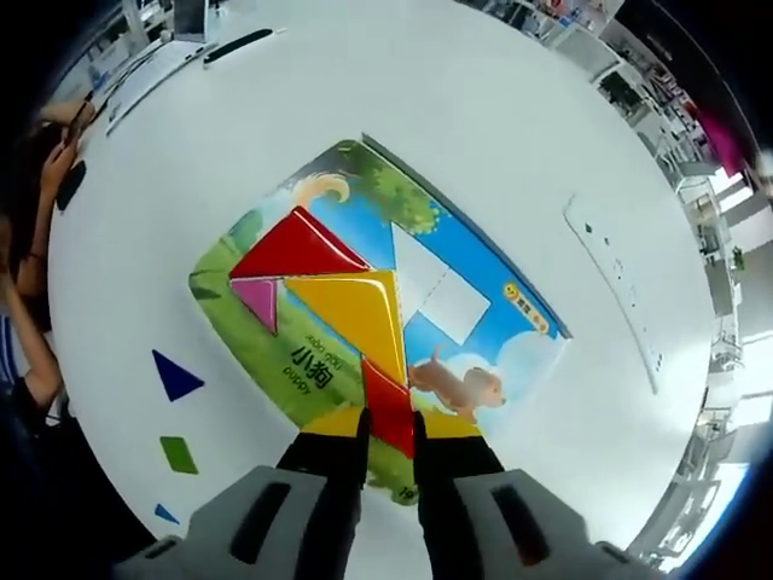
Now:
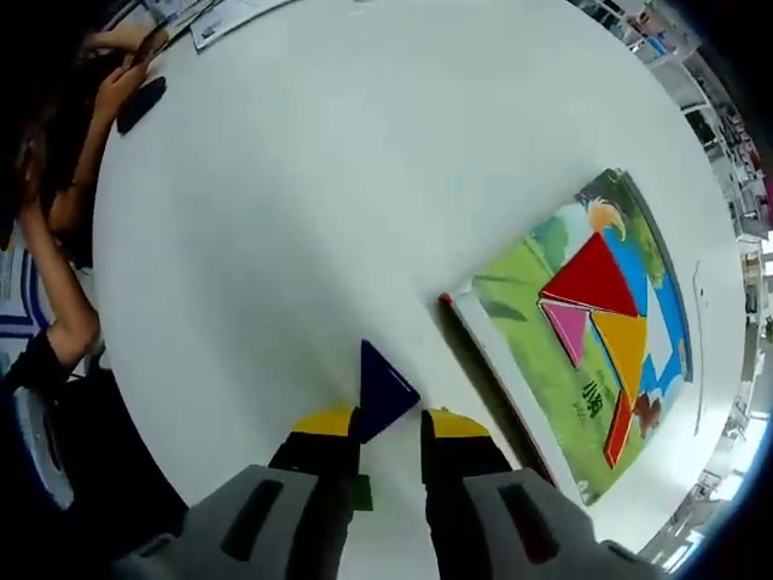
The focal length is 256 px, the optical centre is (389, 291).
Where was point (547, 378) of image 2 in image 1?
[251, 347]
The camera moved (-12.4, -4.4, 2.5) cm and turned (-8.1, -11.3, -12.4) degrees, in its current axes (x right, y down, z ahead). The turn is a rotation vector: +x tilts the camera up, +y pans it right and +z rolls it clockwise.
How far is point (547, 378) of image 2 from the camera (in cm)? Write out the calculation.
Match in image 1: (251, 347)
Lens distortion: too large to triangulate
Depth ≈ 10.1 cm
